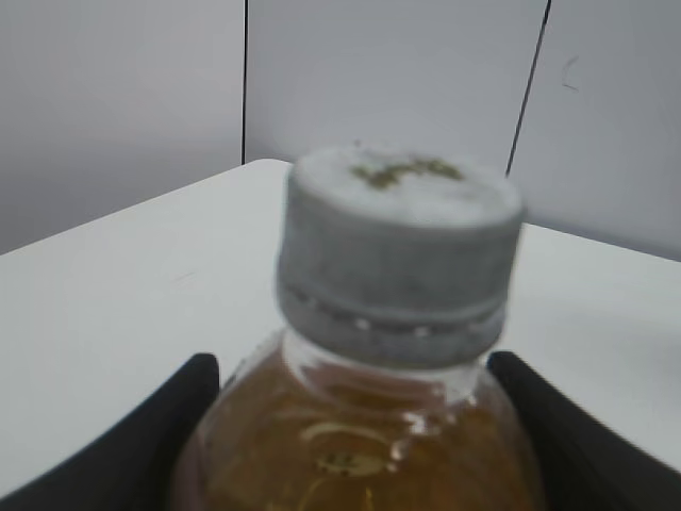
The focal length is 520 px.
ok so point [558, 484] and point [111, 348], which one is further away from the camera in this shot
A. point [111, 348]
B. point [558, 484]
A

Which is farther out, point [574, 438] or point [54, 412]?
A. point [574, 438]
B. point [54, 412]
B

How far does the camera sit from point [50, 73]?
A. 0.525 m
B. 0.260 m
A

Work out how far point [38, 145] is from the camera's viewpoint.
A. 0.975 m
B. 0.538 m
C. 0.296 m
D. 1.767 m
B

